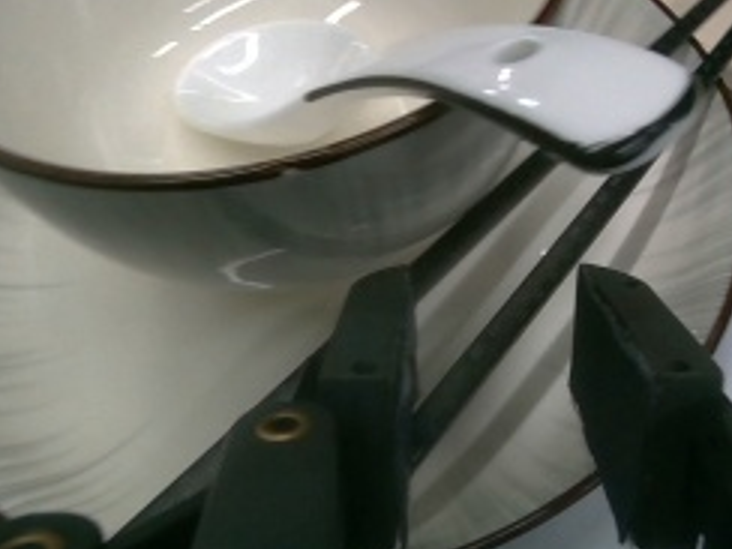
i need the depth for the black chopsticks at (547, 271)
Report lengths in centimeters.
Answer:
14.4 cm
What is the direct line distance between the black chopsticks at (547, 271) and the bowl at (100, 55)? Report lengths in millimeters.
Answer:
110 mm
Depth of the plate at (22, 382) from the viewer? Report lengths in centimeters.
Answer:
14.5 cm
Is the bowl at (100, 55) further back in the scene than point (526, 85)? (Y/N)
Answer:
Y
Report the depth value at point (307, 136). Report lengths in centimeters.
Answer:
14.4 cm
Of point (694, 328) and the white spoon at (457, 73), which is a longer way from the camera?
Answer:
point (694, 328)
